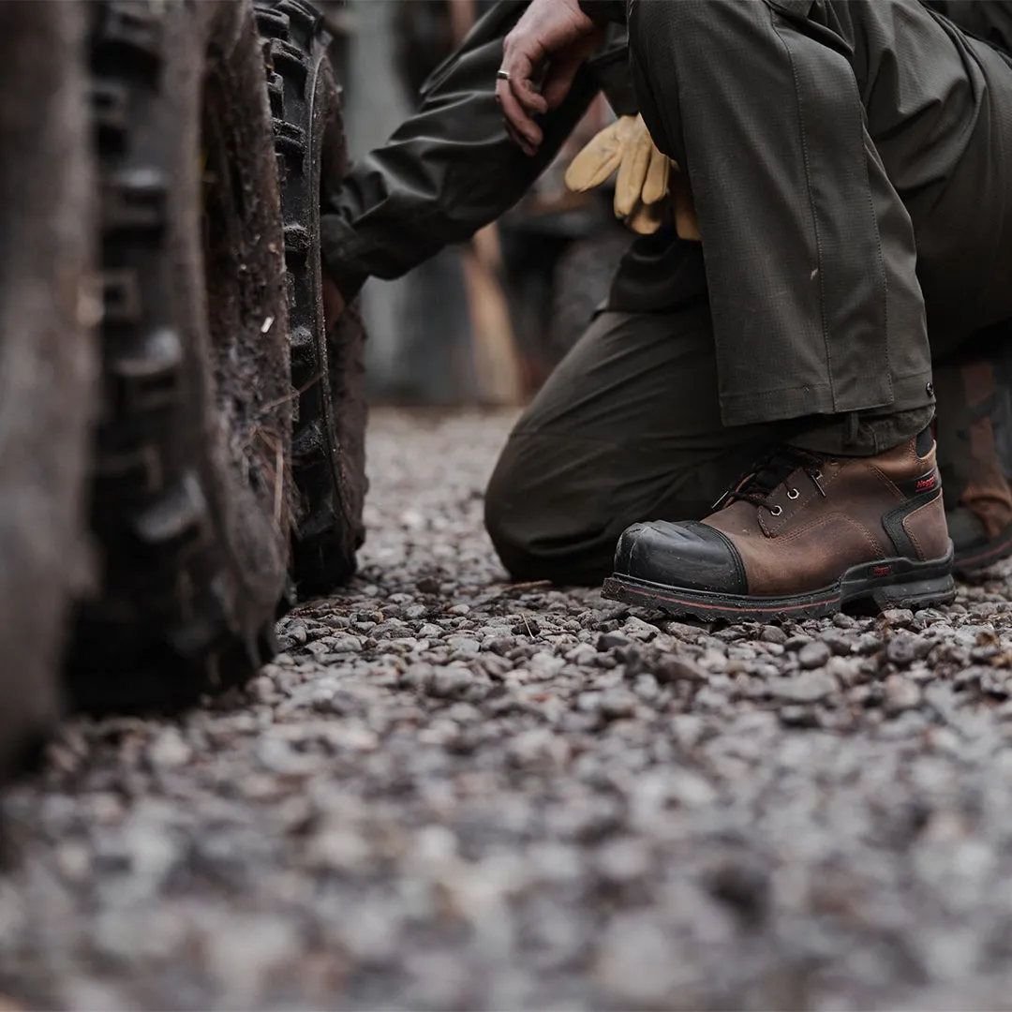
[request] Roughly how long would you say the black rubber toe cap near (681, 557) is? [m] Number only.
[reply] 0.11
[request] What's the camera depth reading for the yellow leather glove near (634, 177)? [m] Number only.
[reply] 1.89
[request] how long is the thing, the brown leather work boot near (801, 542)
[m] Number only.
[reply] 0.30
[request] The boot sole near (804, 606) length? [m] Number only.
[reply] 0.30
